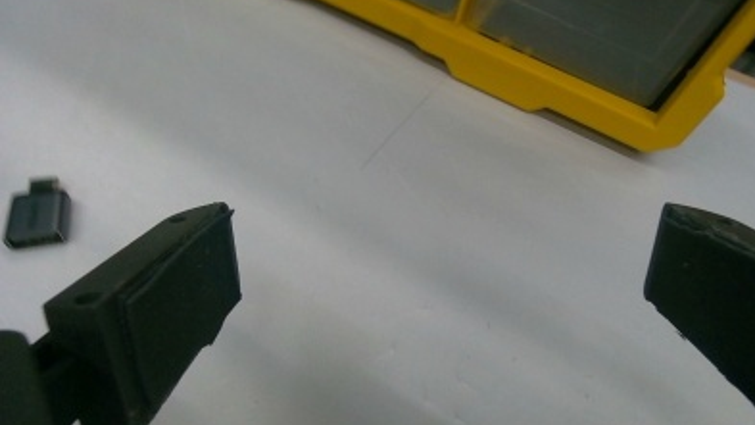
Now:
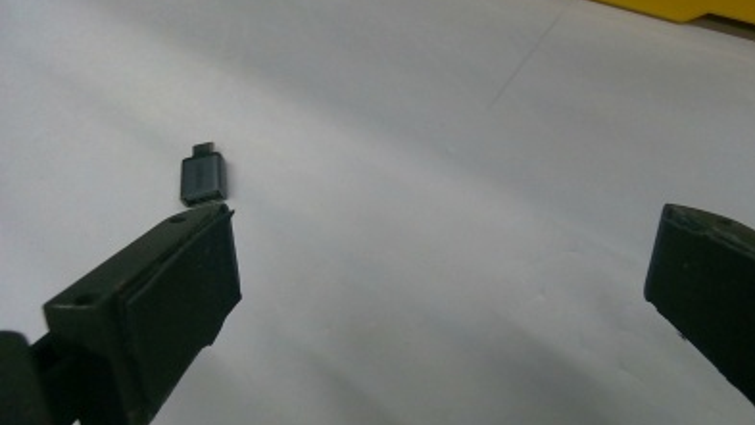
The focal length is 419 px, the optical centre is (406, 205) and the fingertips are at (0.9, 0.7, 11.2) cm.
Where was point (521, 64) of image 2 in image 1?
[395, 130]
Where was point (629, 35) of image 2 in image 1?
[487, 116]
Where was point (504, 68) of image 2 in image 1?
[379, 132]
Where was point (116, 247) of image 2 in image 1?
out of view
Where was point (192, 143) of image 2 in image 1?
[29, 176]
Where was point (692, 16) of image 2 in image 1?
[535, 108]
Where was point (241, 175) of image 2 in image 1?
[88, 217]
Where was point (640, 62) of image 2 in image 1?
[494, 141]
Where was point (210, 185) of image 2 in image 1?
[47, 226]
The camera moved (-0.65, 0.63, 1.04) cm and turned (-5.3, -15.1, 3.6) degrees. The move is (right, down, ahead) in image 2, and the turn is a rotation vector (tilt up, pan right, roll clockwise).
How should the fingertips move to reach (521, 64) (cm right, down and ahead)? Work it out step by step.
In image 1: (395, 130)
Lens distortion: small
Corrected for the turn = (395, 130) rotated by (5.3, 15.1, -3.6) degrees = (502, 84)
Shift in y = 84 - 64 = 20 px
Pixels from centre = 84 - 205 = -121 px
Depth = (focal length * move down - pixels from centre * move ahead) / shift = (419 * 0.63 - (-121) * 1.04) / 20 = (263.97 - (-125.84)) / 20 = 389.81 / 20 = 19.5 cm
Right of the camera = (x - centre x) * depth / focal length = (521 - 406) * 19.5 / 419 = 5.4 cm
Down from the camera = (y - centre y) * depth / focal length = (64 - 205) * 19.5 / 419 = -6.6 cm
Offset = (right, down, depth) - fingertips = (5.4, -6.6, 19.5) - (0.9, 0.7, 11.2) = (4.5, -7.3, 8.3) cm
If I closed now, would that point be between the fingertips? no
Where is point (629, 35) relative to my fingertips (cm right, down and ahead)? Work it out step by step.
In image 1: (487, 116)
Lens distortion: small, but the shift is too small to rely on once the turn is undone
Depth ~ 20.0 cm
Right of the camera = (x - centre x) * depth / focal length = (629 - 406) * 20.0 / 419 = 10.6 cm
Down from the camera = (y - centre y) * depth / focal length = (35 - 205) * 20.0 / 419 = -8.1 cm
Offset = (right, down, depth) - fingertips = (10.6, -8.1, 20.0) - (0.9, 0.7, 11.2) = (9.7, -8.8, 8.8) cm
If I closed now, would that point be between the fingertips? no
